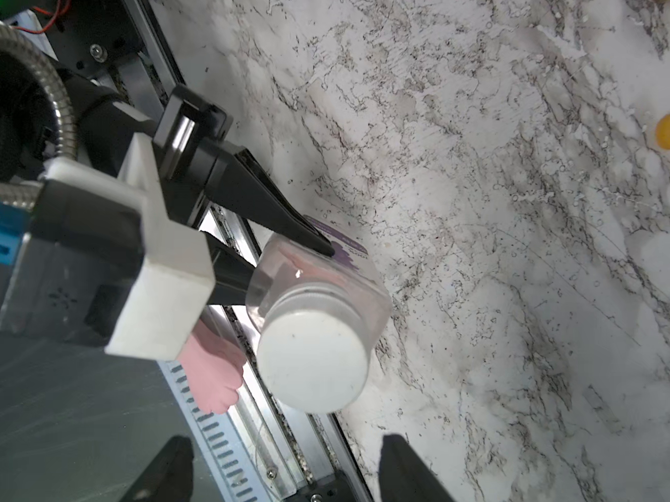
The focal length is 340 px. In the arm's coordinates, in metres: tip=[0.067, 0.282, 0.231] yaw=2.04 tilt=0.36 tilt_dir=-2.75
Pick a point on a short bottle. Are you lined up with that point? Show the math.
Short bottle: pixel (318, 301)
Spot straight below the gripper: (290, 399)
Error right in the picture ≈ 0.010 m
Error up in the picture ≈ 0.036 m
Picture right, in the arm's axes = (cos(yaw), sin(yaw)) = (cos(2.04), sin(2.04)) = (-0.452, 0.892)
Picture up, in the arm's axes = (-sin(yaw), cos(yaw)) = (-0.892, -0.452)
Move = error right · picture right + error up · picture up = 0.010 · (-0.452, 0.892) + 0.036 · (-0.892, -0.452) = (-0.037, -0.007) m
Target = tip + move = (0.067, 0.282) + (-0.037, -0.007) = (0.030, 0.275) m
Length of the move = √((-0.037)² + (-0.007)²) = 0.038 m
Lined up (within 0.02 m)? 0.038 ≥ 0.02, so no
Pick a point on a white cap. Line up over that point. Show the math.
White cap: pixel (311, 352)
Spot straight below the gripper: (290, 399)
Error right in the picture ≈ 0.008 m
Error up in the picture ≈ 0.018 m
Picture right, in the arm's axes = (cos(yaw), sin(yaw)) = (cos(2.04), sin(2.04)) = (-0.452, 0.892)
Picture up, in the arm's axes = (-sin(yaw), cos(yaw)) = (-0.892, -0.452)
Move = error right · picture right + error up · picture up = 0.008 · (-0.452, 0.892) + 0.018 · (-0.892, -0.452) = (-0.020, -0.001) m
Target = tip + move = (0.067, 0.282) + (-0.020, -0.001) = (0.047, 0.281) m
Length of the move = √((-0.020)² + (-0.001)²) = 0.02002 m
Already lined up (within 0.02 m)? 0.02002 ≥ 0.02, so no
